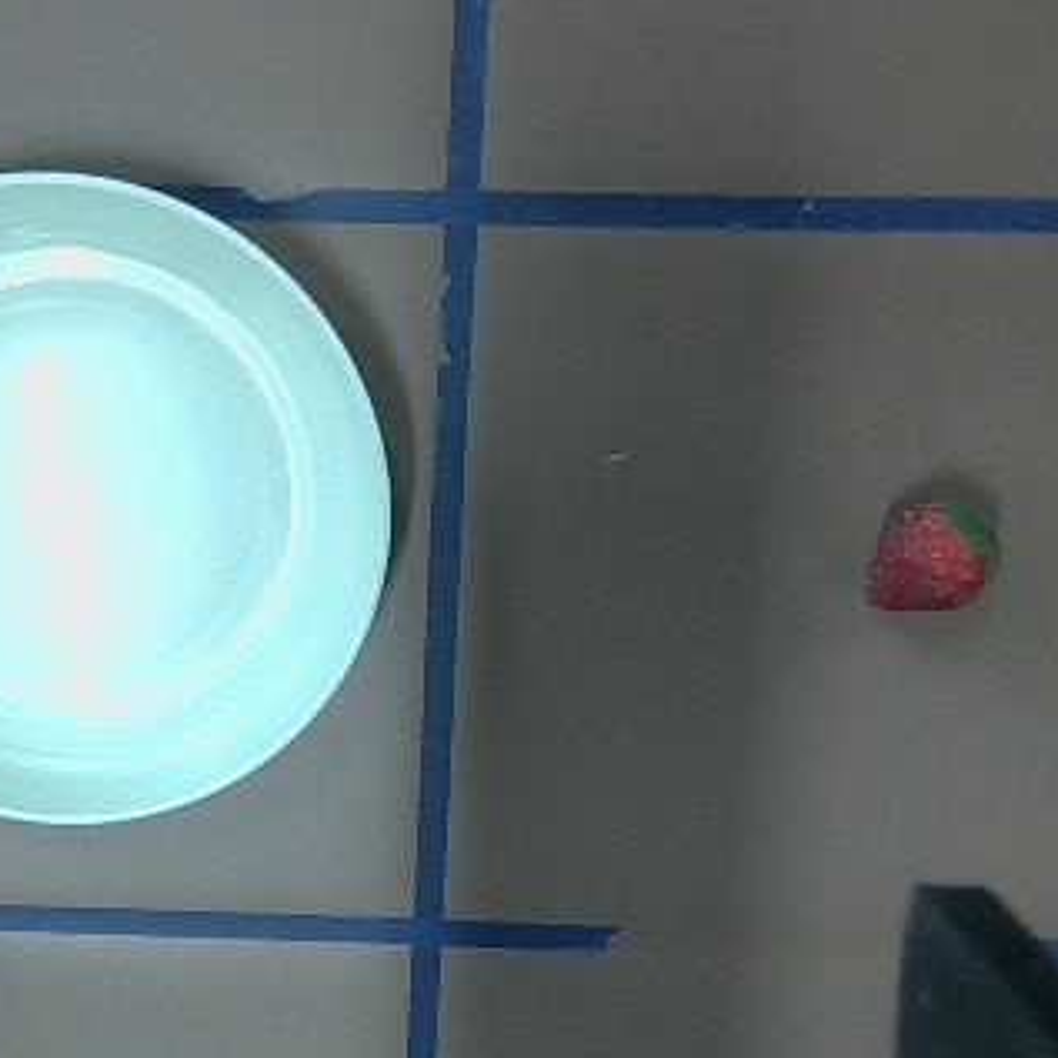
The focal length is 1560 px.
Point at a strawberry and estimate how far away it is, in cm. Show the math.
Position in the image: (939, 555)
Edges: (876, 555), (999, 555)
Apparent span = 999 - 876 = 123 px
True span: about 3.4 cm
Distance from the camera = focal length * true span / apparent span = 1560 * 3.4 / 123 = 43.1 cm
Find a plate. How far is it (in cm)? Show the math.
Position in the image: (58, 465)
Edges: (58, 175), (58, 822)
Apparent span = 822 - 175 = 647 px
True span: about 19.8 cm
Distance from the camera = focal length * true span / apparent span = 1560 * 19.8 / 647 = 47.7 cm
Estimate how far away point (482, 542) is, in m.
0.481
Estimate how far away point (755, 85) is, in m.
0.441
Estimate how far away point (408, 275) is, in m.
0.460
